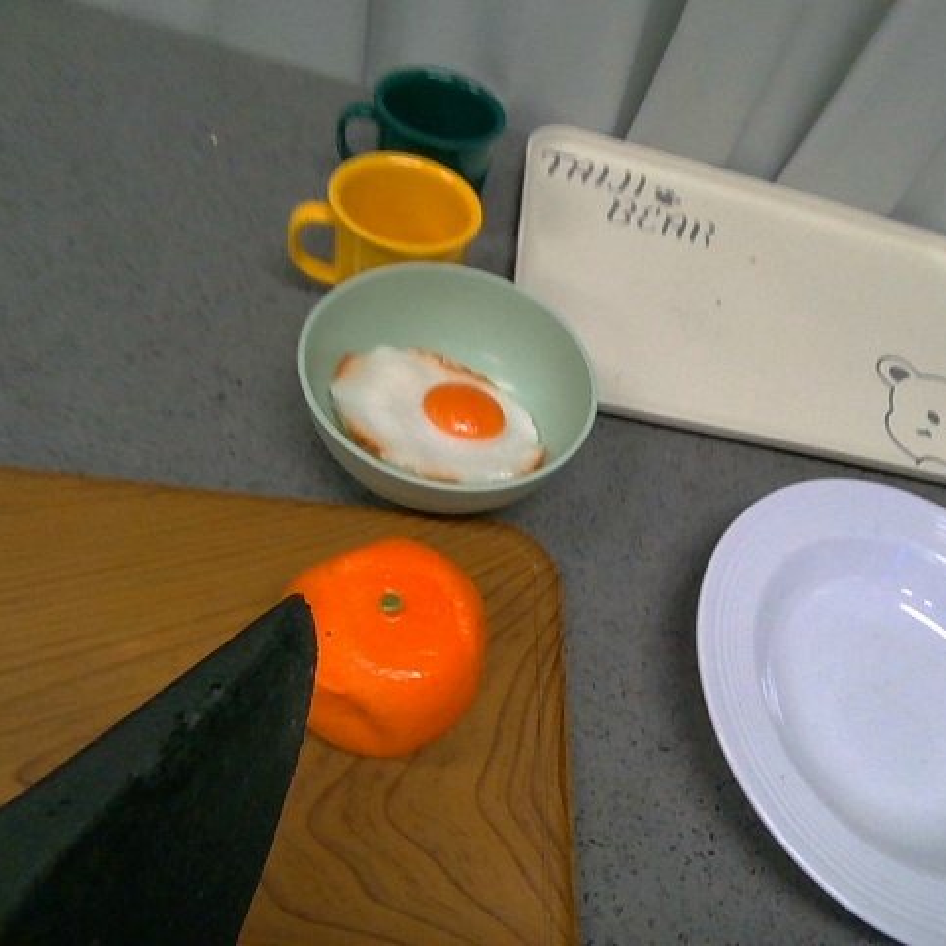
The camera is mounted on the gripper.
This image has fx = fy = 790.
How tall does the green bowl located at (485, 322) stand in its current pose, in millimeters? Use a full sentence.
In this pose, the height of the green bowl located at (485, 322) is 53 millimetres.
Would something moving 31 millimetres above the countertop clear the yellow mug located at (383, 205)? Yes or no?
no
